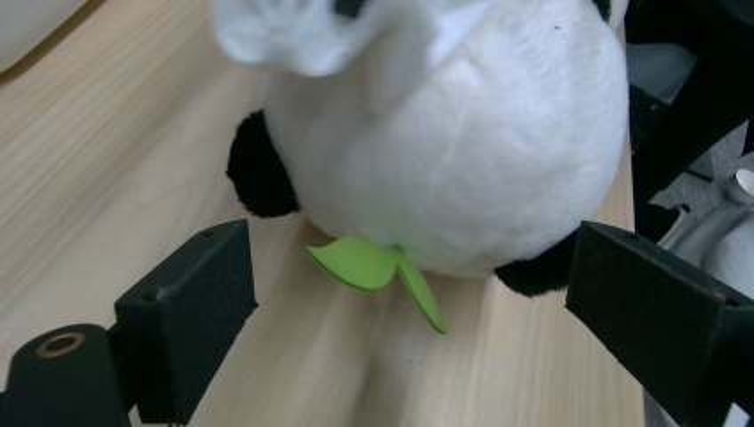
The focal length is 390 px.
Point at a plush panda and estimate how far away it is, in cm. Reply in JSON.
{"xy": [436, 130], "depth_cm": 10.0}
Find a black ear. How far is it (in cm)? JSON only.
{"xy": [536, 276], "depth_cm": 12.5}
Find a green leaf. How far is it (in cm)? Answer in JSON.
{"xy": [360, 262], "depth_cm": 10.9}
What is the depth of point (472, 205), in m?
0.107
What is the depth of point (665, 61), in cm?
132.7
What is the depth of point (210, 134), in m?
0.200
